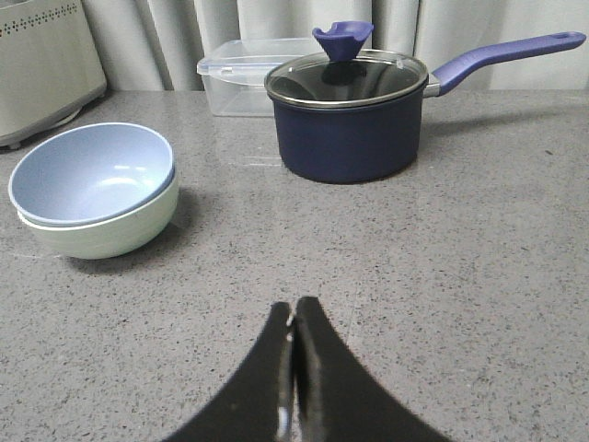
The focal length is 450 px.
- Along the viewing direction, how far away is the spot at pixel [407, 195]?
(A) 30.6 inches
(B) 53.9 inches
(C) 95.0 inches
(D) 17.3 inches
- D
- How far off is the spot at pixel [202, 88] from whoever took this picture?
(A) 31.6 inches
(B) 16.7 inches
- A
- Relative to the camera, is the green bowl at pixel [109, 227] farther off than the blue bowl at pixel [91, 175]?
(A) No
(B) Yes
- A
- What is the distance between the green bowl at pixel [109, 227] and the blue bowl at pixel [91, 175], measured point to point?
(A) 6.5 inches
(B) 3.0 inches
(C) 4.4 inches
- C
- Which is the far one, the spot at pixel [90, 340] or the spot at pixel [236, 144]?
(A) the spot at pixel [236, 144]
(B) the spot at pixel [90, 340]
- A
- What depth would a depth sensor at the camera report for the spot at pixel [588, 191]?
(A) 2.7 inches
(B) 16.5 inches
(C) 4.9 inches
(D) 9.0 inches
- B
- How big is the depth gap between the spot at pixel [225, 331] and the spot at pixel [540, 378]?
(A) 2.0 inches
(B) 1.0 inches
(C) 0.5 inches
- A
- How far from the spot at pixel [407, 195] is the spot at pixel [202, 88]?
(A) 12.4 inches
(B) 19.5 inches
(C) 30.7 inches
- B
